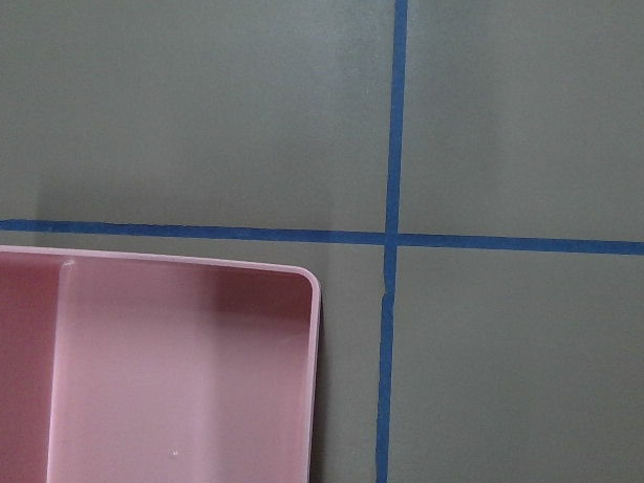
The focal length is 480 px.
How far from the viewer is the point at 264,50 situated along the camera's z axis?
0.408 m

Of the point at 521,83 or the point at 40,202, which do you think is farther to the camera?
the point at 40,202

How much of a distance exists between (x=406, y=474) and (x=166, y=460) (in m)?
0.199

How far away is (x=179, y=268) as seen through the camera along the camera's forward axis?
409mm

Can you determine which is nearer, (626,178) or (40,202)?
(626,178)

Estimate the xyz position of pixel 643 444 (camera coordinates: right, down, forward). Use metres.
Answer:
(0.251, 0.159, 0.372)

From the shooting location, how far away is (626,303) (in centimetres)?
37.5

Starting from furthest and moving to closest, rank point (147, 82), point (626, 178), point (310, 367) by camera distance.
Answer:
point (147, 82) → point (626, 178) → point (310, 367)

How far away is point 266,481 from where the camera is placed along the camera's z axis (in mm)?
398

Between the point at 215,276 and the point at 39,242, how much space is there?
0.525ft

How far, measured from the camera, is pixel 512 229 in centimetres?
38.5

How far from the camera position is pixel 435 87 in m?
0.393

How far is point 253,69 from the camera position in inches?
16.08

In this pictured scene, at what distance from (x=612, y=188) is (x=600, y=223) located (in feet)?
0.097

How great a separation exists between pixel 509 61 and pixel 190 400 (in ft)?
1.251

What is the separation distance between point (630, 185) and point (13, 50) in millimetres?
532

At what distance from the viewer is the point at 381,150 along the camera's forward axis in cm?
39.7

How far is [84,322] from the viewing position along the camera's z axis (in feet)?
1.365

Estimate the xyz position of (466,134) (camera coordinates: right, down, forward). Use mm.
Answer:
(116, -86, 390)

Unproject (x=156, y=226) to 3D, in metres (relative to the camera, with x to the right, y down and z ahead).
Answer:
(-0.140, -0.012, 0.414)

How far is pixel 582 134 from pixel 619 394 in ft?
0.677

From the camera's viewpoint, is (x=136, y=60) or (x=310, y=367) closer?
(x=310, y=367)

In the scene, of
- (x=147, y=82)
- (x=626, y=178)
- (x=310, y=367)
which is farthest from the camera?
(x=147, y=82)
